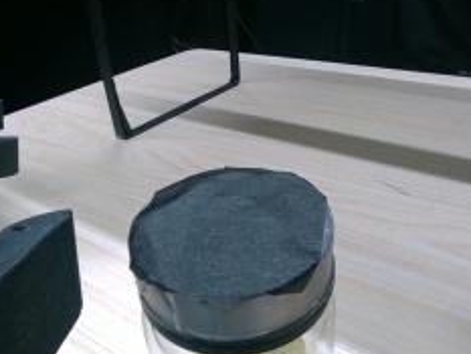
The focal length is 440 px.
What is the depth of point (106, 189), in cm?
35.8
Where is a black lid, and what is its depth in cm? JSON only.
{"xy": [231, 263], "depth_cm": 10.5}
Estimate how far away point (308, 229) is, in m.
0.113
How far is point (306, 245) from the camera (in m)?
0.108
